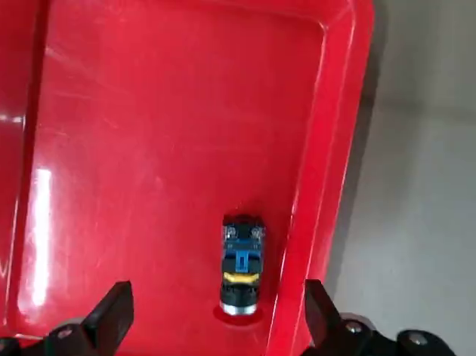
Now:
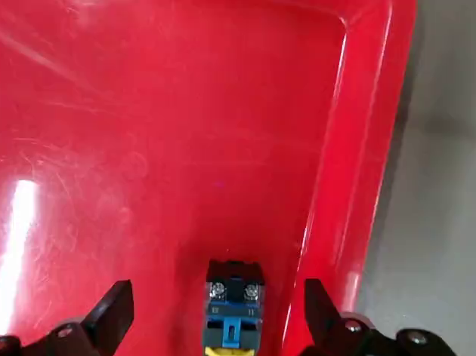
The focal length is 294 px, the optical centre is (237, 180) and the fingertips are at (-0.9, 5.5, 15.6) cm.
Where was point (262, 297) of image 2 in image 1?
[263, 237]
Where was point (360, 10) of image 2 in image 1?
[333, 18]
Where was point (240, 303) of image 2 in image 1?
[247, 240]
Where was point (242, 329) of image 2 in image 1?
[250, 259]
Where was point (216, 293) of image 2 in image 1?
[230, 234]
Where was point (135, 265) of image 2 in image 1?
[169, 221]
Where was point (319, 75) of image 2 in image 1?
[304, 69]
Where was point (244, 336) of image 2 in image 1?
[251, 264]
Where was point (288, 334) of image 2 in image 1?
[284, 273]
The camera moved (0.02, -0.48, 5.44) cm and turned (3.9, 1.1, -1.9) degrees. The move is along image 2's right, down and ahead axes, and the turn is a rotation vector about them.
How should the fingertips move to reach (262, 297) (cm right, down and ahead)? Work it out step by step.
Same point in image 1: (263, 237)
Lens distortion: small
Corrected for the turn = (263, 237) rotated by (-3.9, -1.1, 1.9) degrees = (255, 259)
Shift in y = 259 - 297 = -38 px
Pixels from centre = 259 - 180 = 79 px
Depth = (focal length * move down - pixels from centre * move ahead) / shift = (294 * (-0.48) - 79 * 5.44) / (-38) = (-141.12 - 429.76) / (-38) = -570.88 / (-38) = 15.0 cm
Right of the camera = (x - centre x) * depth / focal length = (262 - 237) * 15.0 / 294 = 1.3 cm
Down from the camera = (y - centre y) * depth / focal length = (297 - 180) * 15.0 / 294 = 6.0 cm
Offset = (right, down, depth) - fingertips = (1.3, 6.0, 15.0) - (-0.9, 5.5, 15.6) = (2.2, 0.5, -0.6) cm
Between the fingers? maybe
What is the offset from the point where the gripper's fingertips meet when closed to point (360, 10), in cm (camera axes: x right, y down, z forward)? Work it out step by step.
Same point in image 1: (333, 18)
Lens distortion: small
Corrected for the turn = (333, 18) rotated by (-3.9, -1.1, 1.9) degrees = (328, 47)
Shift in y = 47 - 10 = 37 px
Pixels from centre = 47 - 180 = -133 px
Depth = (focal length * move down - pixels from centre * move ahead) / shift = (294 * (-0.48) - (-133) * 5.44) / 37 = (-141.12 - (-723.52)) / 37 = 582.4 / 37 = 15.7 cm
Right of the camera ≈ 6.7 cm
Down from the camera ≈ -9.2 cm
Offset = (right, down, depth) - fingertips = (6.7, -9.2, 15.7) - (-0.9, 5.5, 15.6) = (7.6, -14.7, 0.1) cm
Between the fingers? no
